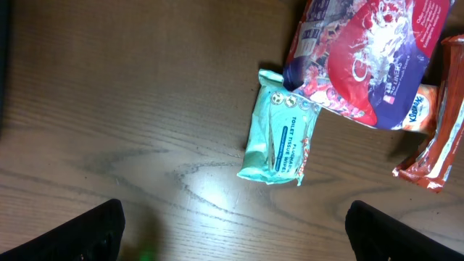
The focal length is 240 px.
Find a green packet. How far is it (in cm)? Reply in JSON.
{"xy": [286, 114], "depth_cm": 24.7}
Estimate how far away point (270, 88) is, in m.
0.248
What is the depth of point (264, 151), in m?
0.259
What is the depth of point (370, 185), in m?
0.311
